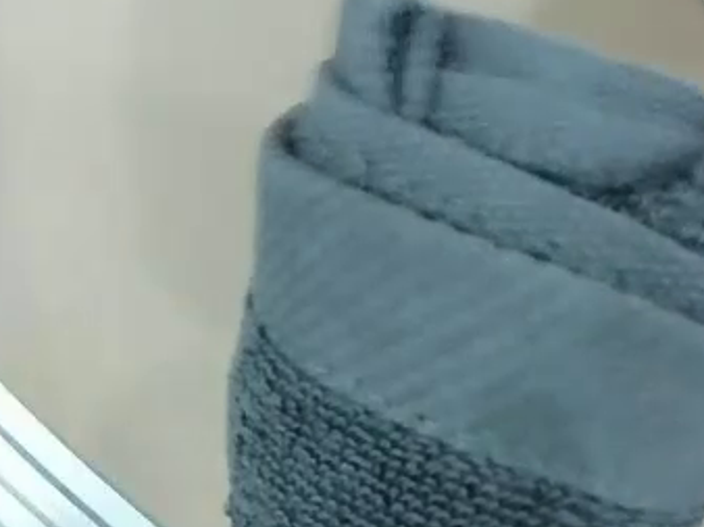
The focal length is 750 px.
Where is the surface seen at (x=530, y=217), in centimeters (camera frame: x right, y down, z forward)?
(1.9, -0.5, 8.0)

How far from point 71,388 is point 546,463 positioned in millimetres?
260

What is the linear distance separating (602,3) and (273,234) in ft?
0.778

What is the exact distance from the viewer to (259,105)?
279 mm

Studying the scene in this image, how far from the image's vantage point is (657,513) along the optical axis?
0.083m

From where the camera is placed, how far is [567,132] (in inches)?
3.34

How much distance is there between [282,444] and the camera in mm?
89

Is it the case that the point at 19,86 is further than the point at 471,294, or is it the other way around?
the point at 19,86

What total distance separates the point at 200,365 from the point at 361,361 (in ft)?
0.741

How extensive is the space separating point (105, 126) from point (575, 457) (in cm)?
24.4

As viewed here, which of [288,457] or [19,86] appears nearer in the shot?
[288,457]

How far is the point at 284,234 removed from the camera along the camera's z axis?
3.45 inches

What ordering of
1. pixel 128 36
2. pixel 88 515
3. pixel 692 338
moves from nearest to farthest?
pixel 692 338
pixel 128 36
pixel 88 515

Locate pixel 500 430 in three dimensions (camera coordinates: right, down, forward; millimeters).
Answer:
(16, 18, 79)

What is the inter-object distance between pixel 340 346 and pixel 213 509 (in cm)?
25.4

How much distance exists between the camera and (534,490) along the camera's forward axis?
0.081 metres

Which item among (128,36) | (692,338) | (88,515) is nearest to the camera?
(692,338)

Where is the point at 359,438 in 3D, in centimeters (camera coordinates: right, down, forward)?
(0.1, 2.0, 8.4)

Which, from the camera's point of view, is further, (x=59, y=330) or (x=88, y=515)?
(x=88, y=515)

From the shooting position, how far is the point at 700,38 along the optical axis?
27.9 cm

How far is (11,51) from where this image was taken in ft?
0.885

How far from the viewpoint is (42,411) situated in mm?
298
